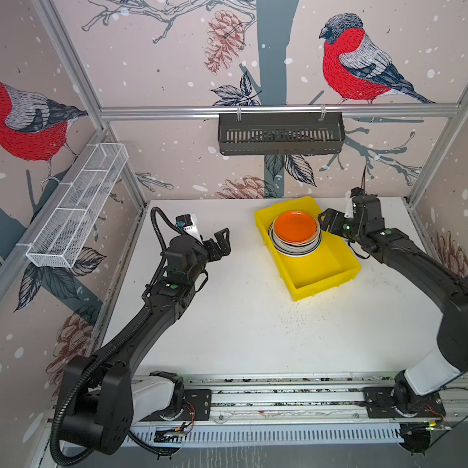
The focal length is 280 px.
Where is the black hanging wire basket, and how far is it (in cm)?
(241, 134), 96.9 cm
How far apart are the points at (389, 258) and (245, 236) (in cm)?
58.7
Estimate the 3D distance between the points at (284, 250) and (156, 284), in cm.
49.4
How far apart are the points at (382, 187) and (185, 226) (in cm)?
90.9
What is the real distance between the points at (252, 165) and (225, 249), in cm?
51.0
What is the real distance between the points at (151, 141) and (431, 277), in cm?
100.4
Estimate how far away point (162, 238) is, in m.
0.613
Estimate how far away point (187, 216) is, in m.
0.730
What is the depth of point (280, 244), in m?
1.046
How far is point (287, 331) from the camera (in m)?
0.875
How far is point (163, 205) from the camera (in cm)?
125.8
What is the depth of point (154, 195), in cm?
126.9
